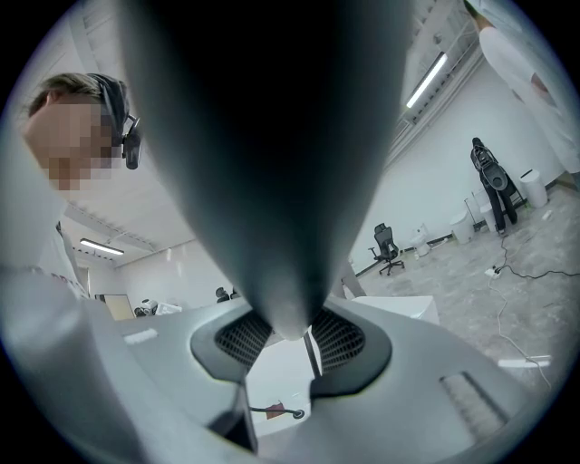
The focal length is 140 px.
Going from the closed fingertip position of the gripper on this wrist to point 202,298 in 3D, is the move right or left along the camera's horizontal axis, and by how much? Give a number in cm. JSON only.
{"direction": "left", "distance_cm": 231.6}

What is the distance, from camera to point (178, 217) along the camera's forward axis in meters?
2.404

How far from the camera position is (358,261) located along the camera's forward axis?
3830 millimetres

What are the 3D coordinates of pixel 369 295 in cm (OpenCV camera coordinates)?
(150.8, 134.3, 234.0)

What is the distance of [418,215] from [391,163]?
61.04 inches

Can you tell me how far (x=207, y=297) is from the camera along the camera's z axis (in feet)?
9.597

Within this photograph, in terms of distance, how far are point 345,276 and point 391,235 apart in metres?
1.907

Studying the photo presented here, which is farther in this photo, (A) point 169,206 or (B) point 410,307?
(A) point 169,206

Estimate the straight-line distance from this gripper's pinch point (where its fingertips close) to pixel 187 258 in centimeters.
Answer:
423.5

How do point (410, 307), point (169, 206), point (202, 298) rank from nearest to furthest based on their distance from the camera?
1. point (410, 307)
2. point (169, 206)
3. point (202, 298)

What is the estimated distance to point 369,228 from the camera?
13.869 ft

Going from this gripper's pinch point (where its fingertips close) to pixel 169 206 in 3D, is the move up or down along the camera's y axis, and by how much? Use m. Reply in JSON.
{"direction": "up", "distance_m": 0.463}

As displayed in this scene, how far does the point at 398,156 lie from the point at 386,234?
212.2 centimetres

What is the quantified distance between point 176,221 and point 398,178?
5.566m

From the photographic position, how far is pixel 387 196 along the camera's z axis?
3513mm

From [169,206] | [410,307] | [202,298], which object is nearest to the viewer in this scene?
[410,307]

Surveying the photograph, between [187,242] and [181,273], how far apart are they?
0.866 metres

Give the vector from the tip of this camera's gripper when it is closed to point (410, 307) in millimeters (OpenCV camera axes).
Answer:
(713, 424, 488)

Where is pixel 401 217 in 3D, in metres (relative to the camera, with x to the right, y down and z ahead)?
(3.069, -0.324, 3.287)

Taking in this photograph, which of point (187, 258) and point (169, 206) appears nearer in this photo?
point (169, 206)

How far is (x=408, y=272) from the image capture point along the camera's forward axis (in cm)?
224.3

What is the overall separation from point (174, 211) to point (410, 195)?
215.48 inches

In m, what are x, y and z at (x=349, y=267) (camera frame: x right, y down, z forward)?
(0.753, 0.530, 1.718)

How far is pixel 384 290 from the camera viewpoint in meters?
2.189

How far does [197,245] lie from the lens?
331.1 centimetres

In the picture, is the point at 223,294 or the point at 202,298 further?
the point at 202,298

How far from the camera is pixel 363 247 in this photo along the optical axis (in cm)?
397.5
